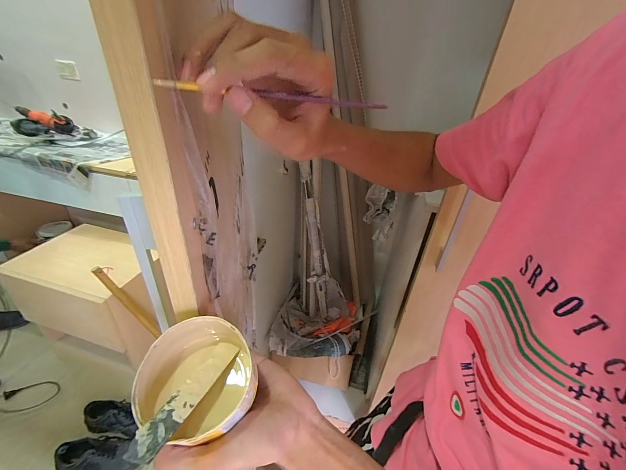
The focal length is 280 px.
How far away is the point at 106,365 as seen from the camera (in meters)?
1.216

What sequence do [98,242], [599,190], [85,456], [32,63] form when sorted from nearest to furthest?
[599,190] < [85,456] < [98,242] < [32,63]

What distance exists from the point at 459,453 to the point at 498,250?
0.693 ft

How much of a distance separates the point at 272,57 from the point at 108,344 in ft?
4.399

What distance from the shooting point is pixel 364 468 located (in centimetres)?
22.8

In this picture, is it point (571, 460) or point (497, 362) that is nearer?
point (571, 460)

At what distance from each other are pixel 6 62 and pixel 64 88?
242 mm

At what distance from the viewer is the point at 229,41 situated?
16.3cm

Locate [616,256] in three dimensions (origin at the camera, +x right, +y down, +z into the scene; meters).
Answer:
(0.202, 0.014, 0.189)

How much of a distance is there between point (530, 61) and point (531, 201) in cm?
33.4

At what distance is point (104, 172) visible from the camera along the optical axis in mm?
1184

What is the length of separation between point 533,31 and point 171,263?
1.884 feet

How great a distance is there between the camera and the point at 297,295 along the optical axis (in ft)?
4.588

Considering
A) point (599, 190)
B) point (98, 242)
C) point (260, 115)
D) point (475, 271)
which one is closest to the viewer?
point (260, 115)

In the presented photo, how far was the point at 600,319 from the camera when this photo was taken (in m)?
0.200

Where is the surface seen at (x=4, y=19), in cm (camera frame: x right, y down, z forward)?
(-147.6, -103.0, 135.4)

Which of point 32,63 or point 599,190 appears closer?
point 599,190

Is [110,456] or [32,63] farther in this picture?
[32,63]

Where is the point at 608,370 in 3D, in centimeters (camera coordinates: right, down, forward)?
(20.3, 9.3, 19.5)

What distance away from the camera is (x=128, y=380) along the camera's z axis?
3.982 feet

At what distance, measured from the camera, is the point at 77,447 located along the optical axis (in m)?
0.967

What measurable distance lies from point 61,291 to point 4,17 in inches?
55.28

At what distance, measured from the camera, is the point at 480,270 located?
12.07 inches
